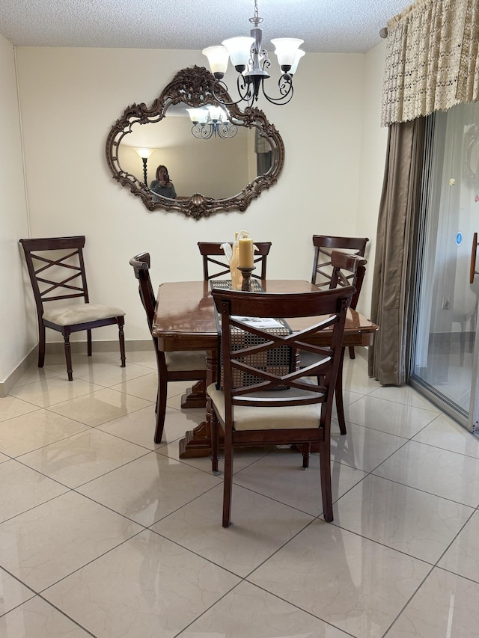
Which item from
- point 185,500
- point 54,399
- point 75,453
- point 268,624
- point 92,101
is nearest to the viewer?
point 268,624

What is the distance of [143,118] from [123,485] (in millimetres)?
2929

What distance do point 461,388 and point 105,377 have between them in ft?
8.01

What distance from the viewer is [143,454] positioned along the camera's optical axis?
2703 millimetres

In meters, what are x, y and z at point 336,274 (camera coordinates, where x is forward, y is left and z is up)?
(3.31, -0.60, 0.28)

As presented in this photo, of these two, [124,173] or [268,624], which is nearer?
[268,624]

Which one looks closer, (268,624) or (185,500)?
(268,624)

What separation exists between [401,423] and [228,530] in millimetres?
1441

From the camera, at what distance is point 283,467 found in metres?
2.56

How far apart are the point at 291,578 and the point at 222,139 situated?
11.1 ft

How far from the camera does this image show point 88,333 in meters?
4.32

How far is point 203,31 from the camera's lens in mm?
3697

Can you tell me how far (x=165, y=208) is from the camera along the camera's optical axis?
4.35m

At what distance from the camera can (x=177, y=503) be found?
2.25 metres

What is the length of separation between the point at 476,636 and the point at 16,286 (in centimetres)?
359

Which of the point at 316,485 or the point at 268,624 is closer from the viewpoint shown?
the point at 268,624

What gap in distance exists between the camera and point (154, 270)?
4465 mm

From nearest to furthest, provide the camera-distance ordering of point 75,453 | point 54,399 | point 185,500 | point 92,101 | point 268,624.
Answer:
point 268,624
point 185,500
point 75,453
point 54,399
point 92,101

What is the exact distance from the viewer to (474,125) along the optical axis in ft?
9.57

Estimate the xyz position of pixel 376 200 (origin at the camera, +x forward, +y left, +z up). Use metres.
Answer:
(4.10, -1.06, 0.92)

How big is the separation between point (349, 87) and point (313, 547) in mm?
3661

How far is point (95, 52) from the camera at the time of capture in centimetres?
408

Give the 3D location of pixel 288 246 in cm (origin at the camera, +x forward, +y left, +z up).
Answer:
(454, -42, 62)
